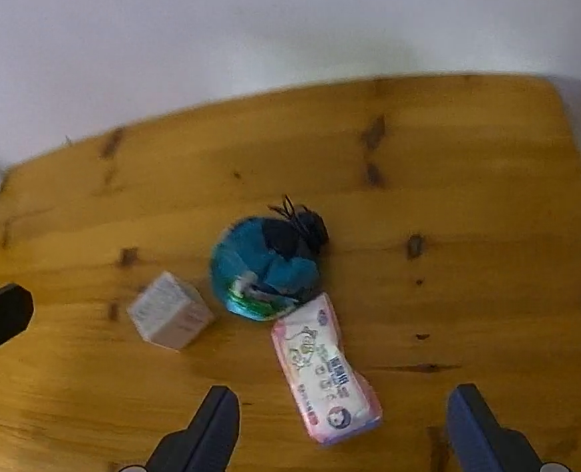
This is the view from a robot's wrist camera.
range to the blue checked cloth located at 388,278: not in this picture
sensor-to-spot at pixel 241,187 distance: 35 cm
dist the wooden table located at 472,229 to the spot at pixel 202,443: 22 cm
camera depth of the spot at pixel 384,330: 25 cm
